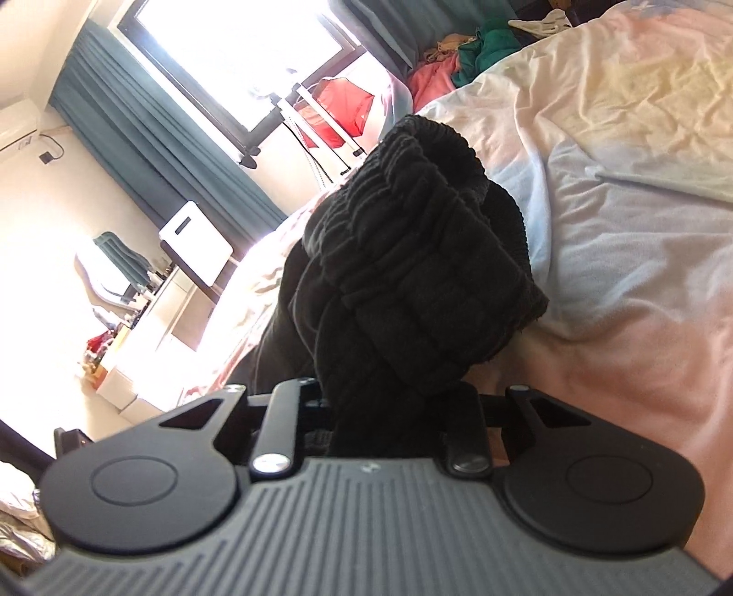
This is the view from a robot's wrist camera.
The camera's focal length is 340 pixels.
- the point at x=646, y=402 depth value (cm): 13.9
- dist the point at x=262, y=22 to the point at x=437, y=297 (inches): 85.4
